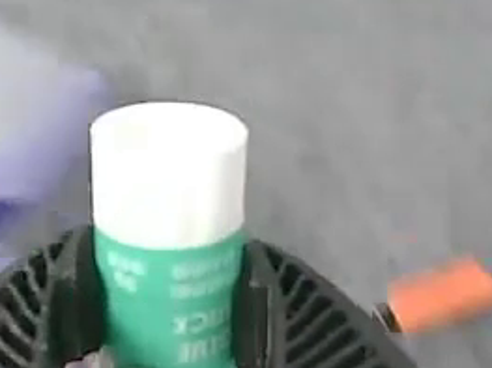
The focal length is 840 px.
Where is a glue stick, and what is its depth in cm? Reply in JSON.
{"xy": [167, 169], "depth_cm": 11.5}
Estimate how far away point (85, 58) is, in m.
0.38
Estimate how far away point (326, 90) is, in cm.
37.2
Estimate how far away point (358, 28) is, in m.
0.39
